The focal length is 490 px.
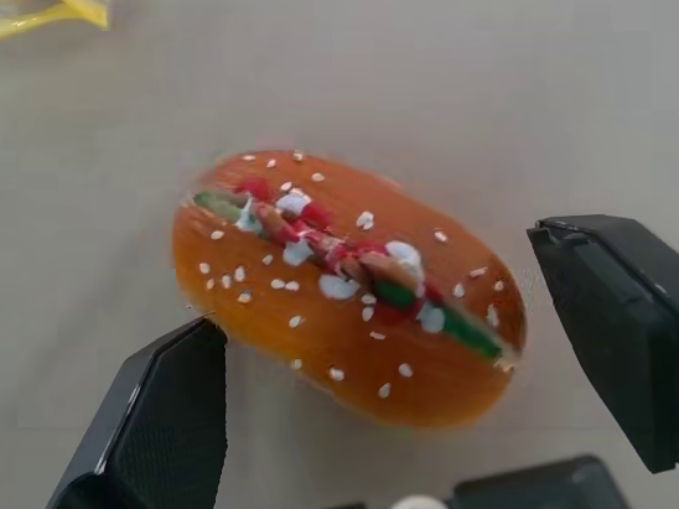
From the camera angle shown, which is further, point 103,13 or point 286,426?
point 103,13

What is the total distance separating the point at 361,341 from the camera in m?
0.09

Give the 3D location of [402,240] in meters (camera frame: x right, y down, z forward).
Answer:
(0.011, -0.002, 0.088)

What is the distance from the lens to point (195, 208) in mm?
103

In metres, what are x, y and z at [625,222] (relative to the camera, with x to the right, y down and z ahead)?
(0.044, -0.005, 0.076)

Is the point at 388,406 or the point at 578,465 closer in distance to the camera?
the point at 578,465

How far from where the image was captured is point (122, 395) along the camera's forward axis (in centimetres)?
7.3

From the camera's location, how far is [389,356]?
8.7cm

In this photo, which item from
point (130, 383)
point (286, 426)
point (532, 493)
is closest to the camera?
point (532, 493)

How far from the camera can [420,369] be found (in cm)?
8.7

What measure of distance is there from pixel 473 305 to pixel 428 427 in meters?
0.03

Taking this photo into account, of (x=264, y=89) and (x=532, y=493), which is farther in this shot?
(x=264, y=89)

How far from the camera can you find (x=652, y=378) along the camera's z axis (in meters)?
0.06

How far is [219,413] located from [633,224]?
7.9 centimetres

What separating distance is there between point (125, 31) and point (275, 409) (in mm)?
124

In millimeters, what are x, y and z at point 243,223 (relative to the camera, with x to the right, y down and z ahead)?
(-19, -6, 95)

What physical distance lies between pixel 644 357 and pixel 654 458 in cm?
1.6

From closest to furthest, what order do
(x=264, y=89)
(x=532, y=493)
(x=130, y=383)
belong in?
(x=532, y=493) → (x=130, y=383) → (x=264, y=89)

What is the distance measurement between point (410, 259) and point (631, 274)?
3.3 centimetres

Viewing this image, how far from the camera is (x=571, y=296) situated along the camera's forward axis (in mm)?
81

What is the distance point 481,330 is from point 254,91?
0.10 metres

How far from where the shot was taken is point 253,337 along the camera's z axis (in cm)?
9.5

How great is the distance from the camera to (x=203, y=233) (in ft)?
0.33
